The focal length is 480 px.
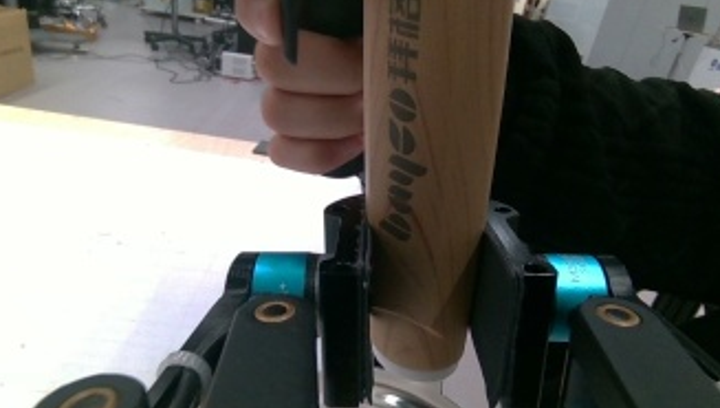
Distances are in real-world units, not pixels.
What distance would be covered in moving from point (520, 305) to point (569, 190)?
8.62 inches

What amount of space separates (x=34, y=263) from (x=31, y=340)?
0.256 ft

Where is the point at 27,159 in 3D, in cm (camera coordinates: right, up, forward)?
(-31.6, 4.2, 45.7)

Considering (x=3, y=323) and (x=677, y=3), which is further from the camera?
(x=677, y=3)

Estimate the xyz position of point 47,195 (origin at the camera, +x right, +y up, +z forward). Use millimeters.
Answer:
(-265, 7, 407)

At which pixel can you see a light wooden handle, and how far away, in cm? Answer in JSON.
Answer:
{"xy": [430, 157], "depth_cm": 8.2}

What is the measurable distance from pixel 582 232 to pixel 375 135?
0.758 feet

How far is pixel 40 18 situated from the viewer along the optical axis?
313.6 centimetres

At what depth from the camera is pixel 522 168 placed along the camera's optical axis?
260 mm

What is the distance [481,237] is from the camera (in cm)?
9.0

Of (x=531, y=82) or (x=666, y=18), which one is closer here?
(x=531, y=82)

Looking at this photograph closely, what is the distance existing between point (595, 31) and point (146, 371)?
4420mm

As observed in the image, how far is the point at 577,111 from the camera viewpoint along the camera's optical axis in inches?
10.44

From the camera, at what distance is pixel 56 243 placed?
350 millimetres

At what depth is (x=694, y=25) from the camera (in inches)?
130.59

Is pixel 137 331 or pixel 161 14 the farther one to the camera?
pixel 161 14

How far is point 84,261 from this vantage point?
13.31 inches

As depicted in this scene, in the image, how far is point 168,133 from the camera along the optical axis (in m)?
0.58
